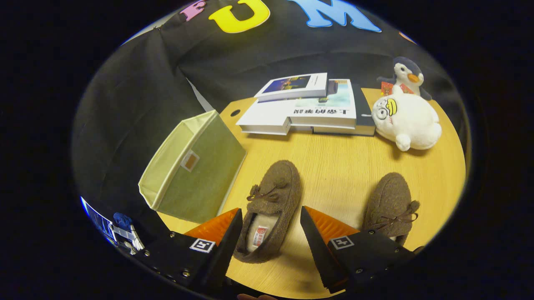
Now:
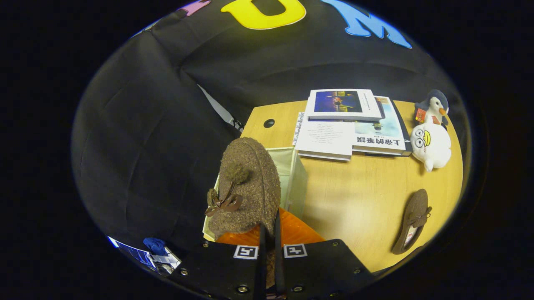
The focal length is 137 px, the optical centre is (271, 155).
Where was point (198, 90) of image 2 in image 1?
[188, 86]
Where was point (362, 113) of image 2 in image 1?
[305, 88]
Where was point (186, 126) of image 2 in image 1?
[172, 115]
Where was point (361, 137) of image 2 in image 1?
[300, 109]
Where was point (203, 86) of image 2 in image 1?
[193, 83]
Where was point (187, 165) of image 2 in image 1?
hidden
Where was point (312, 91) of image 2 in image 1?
[270, 81]
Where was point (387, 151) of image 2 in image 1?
[334, 124]
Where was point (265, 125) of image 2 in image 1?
[232, 114]
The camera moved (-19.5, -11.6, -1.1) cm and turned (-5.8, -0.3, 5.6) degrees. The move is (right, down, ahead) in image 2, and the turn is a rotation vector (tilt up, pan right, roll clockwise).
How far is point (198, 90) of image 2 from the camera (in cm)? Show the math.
Same point in image 1: (188, 86)
Lens distortion: too large to triangulate
Depth by eye ~ 72.2 cm
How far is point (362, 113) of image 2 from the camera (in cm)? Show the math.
Same point in image 1: (305, 88)
Lens distortion: too large to triangulate
Depth by eye ~ 32.9 cm
